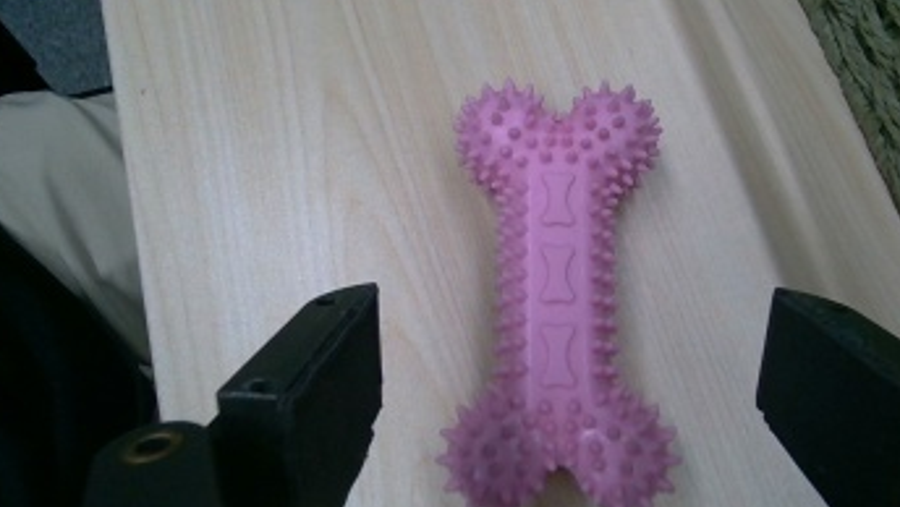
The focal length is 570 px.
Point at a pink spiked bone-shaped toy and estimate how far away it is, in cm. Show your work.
Position in the image: (555, 165)
Opposite edges: (559, 465), (569, 115)
Apparent span = √((569 − 559)² + (465 − 115)²) = 350 px
Physical span ≈ 9.3 cm
Distance = focal length × physical span / apparent span = 570 × 9.3 / 350 = 15.1 cm
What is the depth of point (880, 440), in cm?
7.1
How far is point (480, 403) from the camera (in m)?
0.139
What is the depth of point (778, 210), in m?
0.179
